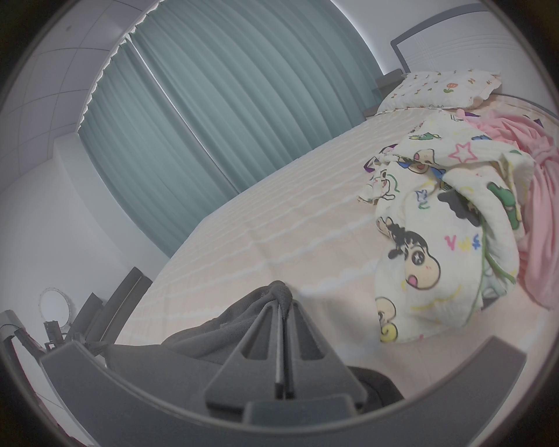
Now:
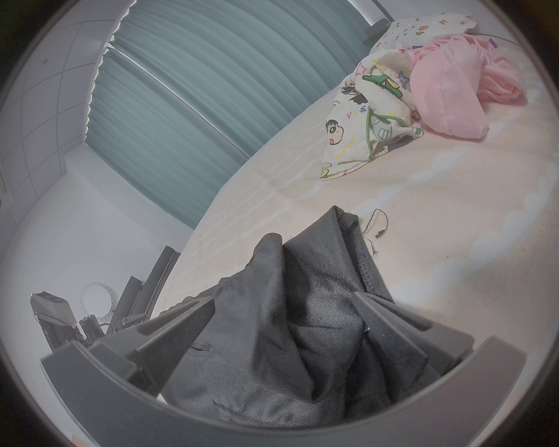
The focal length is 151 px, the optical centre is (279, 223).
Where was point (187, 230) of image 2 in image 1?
[160, 255]
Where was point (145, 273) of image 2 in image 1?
[108, 293]
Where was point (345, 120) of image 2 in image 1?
[443, 248]
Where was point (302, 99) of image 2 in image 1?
[303, 141]
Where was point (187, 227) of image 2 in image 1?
[161, 251]
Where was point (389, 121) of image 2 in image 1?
[505, 282]
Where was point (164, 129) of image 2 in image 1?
[155, 142]
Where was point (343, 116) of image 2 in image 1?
[438, 237]
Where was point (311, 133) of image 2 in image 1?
[330, 198]
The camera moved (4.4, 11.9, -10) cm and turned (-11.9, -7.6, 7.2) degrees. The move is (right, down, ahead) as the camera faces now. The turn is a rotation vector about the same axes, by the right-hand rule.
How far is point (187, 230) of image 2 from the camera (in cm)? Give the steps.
In image 1: (160, 255)
Lens distortion: too large to triangulate
Depth by eye: about 215.5 cm
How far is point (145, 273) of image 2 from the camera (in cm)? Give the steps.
In image 1: (108, 293)
Lens distortion: too large to triangulate
Depth by eye: about 155.7 cm
